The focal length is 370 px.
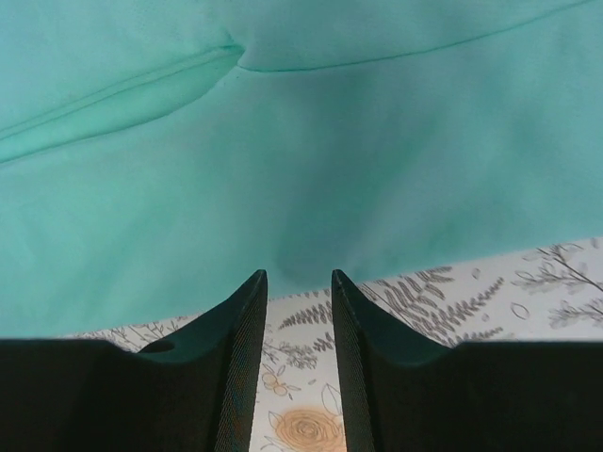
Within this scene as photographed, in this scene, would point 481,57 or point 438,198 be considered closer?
point 481,57

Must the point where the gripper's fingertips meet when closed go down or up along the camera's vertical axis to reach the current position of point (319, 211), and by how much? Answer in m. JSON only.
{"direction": "up", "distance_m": 0.027}

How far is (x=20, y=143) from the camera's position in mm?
176

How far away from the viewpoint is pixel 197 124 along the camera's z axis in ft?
0.51

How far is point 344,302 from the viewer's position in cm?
10.7

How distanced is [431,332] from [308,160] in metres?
0.10

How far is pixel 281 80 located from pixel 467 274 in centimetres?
11.7

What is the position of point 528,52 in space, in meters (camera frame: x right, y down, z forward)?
(0.078, -0.061, 0.126)

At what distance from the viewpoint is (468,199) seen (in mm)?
148

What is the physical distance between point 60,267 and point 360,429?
20.0 centimetres

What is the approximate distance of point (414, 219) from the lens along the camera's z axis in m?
0.16

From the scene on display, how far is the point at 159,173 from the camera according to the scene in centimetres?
17.0

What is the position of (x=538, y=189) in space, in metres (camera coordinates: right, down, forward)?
(0.093, -0.016, 0.144)

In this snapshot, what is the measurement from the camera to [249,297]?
0.11 metres

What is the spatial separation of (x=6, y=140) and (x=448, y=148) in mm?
203

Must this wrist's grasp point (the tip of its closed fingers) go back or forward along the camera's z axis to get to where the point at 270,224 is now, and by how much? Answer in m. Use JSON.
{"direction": "forward", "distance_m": 0.023}

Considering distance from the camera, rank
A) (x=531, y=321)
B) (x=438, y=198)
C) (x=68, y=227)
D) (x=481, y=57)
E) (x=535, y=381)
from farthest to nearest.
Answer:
(x=68, y=227) → (x=531, y=321) → (x=438, y=198) → (x=481, y=57) → (x=535, y=381)

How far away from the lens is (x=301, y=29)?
0.13 m

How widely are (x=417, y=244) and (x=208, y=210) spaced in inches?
3.82

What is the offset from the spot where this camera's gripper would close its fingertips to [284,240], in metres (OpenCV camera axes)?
(-0.007, -0.014, 0.026)

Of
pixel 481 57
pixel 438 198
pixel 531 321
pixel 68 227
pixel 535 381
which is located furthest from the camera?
pixel 68 227

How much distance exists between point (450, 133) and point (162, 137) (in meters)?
0.12

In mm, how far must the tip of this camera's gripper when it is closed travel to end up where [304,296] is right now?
40

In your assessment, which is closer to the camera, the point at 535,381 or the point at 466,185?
the point at 535,381

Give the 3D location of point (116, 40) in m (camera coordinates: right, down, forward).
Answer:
(-0.074, -0.076, 0.147)

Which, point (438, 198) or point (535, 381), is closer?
point (535, 381)

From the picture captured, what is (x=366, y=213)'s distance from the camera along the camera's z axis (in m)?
0.16
